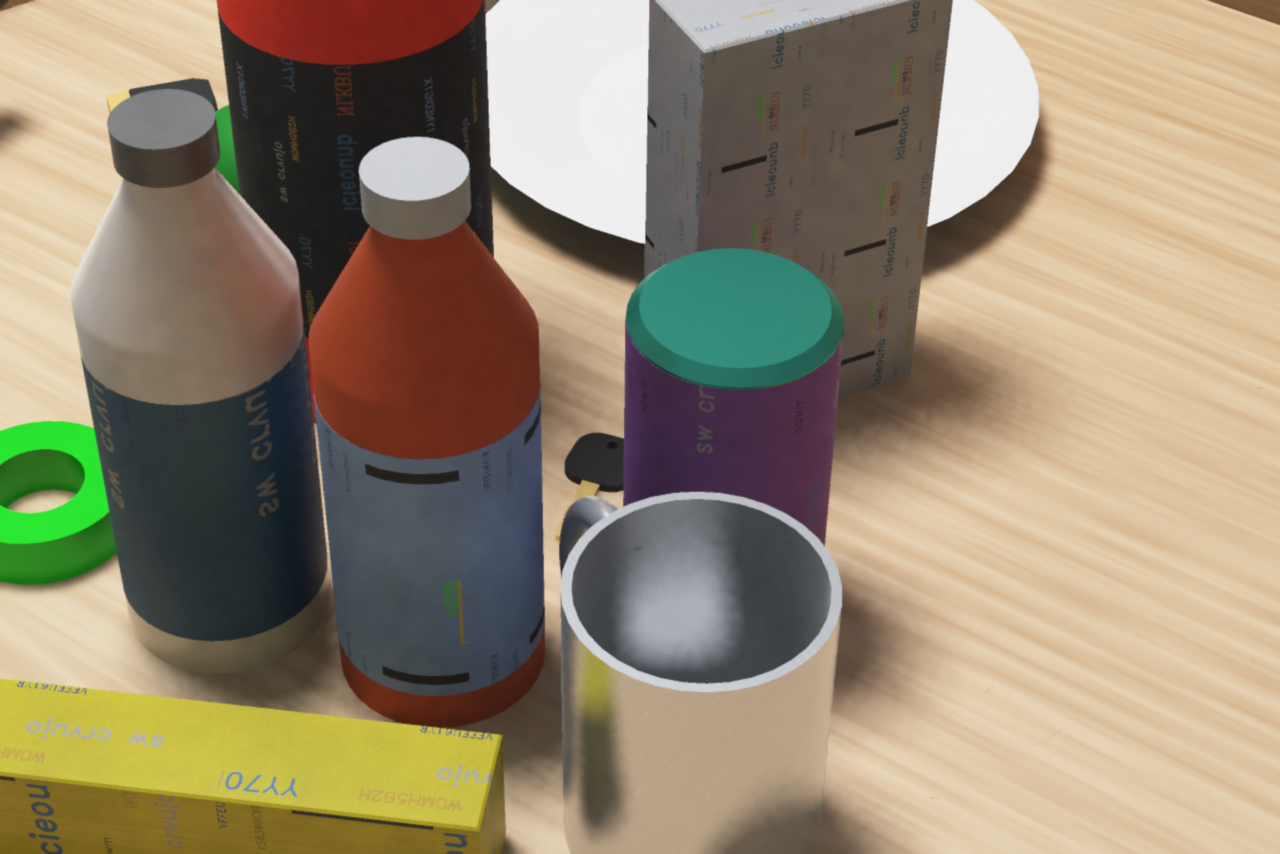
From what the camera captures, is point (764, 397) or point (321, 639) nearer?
point (764, 397)

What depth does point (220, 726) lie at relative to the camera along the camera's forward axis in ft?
2.265

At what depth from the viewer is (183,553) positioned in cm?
73.3

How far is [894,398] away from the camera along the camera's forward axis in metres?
0.875

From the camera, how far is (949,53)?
3.367ft

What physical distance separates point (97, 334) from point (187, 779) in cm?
13.0

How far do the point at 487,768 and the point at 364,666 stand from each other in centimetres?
8.1

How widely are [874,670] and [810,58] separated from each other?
0.198m

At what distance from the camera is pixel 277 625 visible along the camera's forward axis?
76.3cm

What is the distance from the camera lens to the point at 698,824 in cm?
66.6

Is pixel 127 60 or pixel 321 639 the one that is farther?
pixel 127 60

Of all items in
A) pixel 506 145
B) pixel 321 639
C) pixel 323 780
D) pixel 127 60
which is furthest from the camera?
pixel 127 60

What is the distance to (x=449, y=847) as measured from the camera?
67.0 centimetres

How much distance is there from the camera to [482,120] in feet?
2.648

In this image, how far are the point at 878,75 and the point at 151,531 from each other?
0.906 ft

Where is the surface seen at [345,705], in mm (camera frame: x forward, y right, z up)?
(758, -94, -88)

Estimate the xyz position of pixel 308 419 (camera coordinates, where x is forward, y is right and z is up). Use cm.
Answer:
(73.5, -10.2, 0.2)
